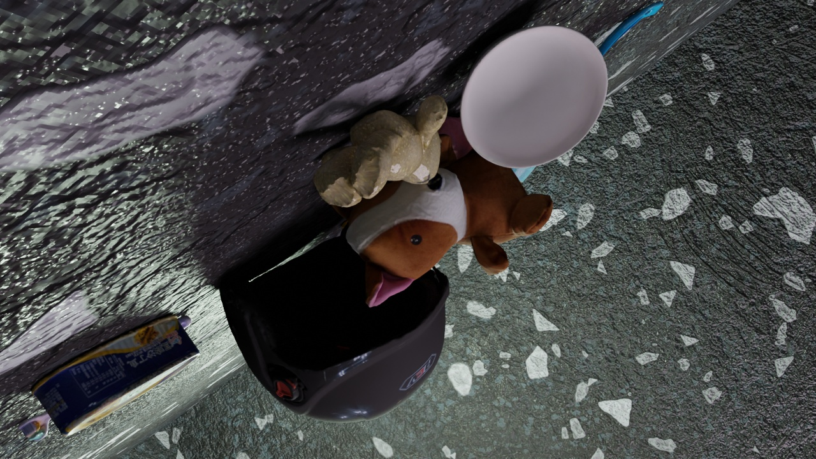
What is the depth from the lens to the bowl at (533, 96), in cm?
47.8
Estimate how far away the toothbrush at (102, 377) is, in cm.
60.7
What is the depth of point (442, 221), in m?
0.467
